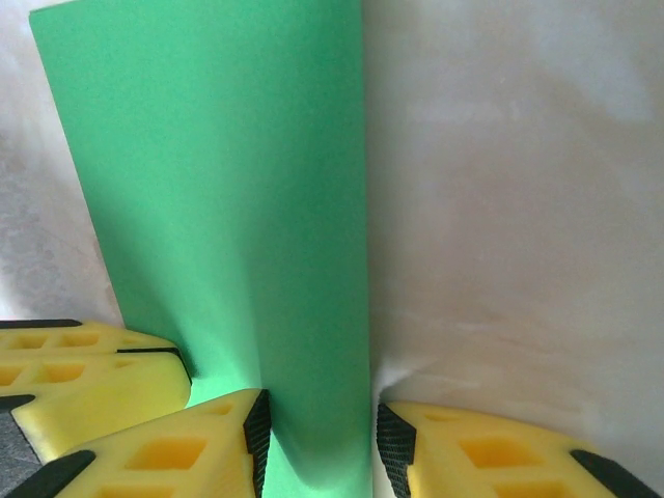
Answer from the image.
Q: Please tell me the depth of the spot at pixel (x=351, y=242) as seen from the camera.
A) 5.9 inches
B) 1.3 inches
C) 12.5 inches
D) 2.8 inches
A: D
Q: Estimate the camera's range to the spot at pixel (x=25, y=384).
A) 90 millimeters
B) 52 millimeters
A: A
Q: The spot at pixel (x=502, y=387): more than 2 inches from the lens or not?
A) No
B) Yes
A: B
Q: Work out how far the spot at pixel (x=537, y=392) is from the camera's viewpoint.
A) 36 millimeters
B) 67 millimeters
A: B
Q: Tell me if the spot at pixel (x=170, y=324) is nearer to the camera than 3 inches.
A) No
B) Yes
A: A
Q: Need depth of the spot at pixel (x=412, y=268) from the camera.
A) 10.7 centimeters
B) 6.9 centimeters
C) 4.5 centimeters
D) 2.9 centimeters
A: B
